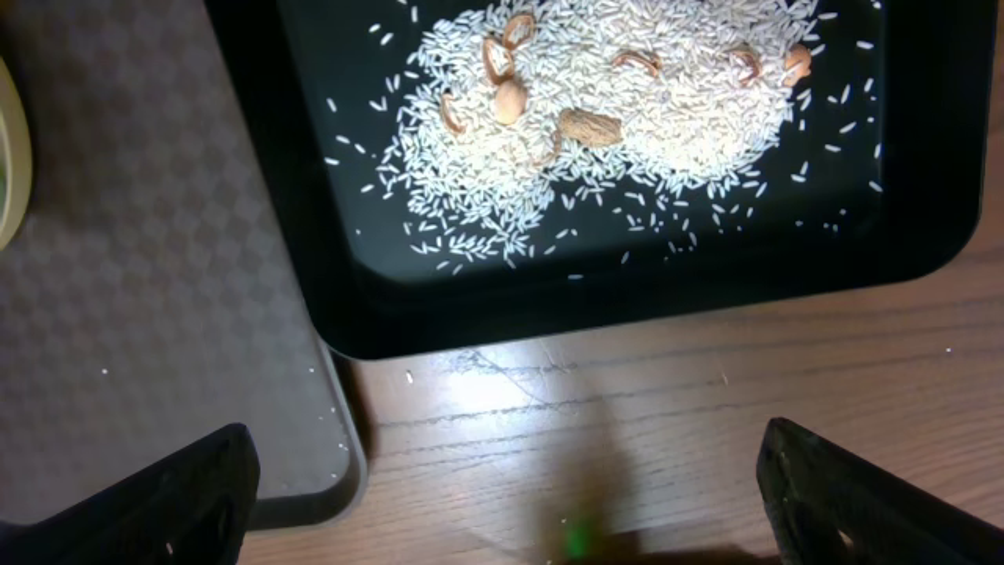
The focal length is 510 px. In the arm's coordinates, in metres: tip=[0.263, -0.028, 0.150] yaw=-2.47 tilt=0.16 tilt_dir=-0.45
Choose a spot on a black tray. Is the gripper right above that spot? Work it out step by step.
Black tray: at (392, 308)
Where the gripper would land: (522, 257)
Error right in the picture: about -0.067 m
Error up in the picture: about -0.028 m
Picture right, in the arm's axes = (cos(yaw), sin(yaw)) = (cos(-2.47), sin(-2.47)) = (-0.783, -0.622)
Picture up, in the arm's axes = (-sin(yaw), cos(yaw)) = (0.622, -0.783)
Move = error right * picture right + error up * picture up = -0.067 * (-0.783, -0.622) + (-0.028) * (0.622, -0.783) = (0.035, 0.064) m
Goal = tip + move = (0.263, -0.028) + (0.035, 0.064) = (0.298, 0.036) m
Length of the move = sqrt(0.035^2 + 0.064^2) = 0.073 m
Lined up (within 0.02 m)? 0.073 >= 0.02, so no
